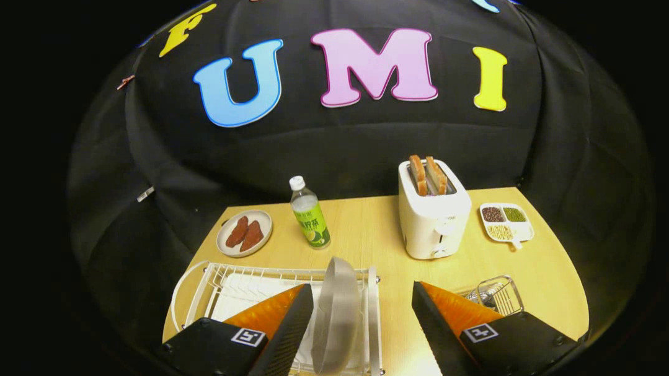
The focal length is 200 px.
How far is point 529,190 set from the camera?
63.6 cm

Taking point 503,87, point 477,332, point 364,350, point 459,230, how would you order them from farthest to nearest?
point 503,87
point 459,230
point 364,350
point 477,332

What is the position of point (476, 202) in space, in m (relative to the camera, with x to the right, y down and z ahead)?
(0.431, 0.044, 0.511)

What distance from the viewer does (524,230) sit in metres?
0.35

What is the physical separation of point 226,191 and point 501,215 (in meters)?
0.95

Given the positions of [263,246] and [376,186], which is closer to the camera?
[263,246]

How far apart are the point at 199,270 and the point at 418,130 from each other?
0.82 metres

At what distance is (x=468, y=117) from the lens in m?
0.52

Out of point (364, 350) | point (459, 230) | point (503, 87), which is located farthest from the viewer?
point (503, 87)

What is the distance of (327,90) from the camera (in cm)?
49.6

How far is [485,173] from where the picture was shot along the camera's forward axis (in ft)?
2.16

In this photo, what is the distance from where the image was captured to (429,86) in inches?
18.55

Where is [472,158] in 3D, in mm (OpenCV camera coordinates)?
(496, -140, 616)

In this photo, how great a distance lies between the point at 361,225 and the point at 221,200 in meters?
0.60

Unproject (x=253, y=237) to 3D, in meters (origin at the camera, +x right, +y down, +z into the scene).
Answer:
(-0.232, 0.153, 0.528)

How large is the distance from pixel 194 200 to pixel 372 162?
0.78 m

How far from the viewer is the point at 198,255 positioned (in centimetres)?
52.6

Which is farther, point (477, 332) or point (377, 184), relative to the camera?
point (377, 184)

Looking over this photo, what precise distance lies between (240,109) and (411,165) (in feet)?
1.70

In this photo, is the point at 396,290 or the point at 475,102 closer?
the point at 396,290

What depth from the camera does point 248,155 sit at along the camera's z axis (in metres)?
0.63

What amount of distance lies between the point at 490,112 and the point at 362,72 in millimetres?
464

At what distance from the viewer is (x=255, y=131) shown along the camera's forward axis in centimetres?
57.5
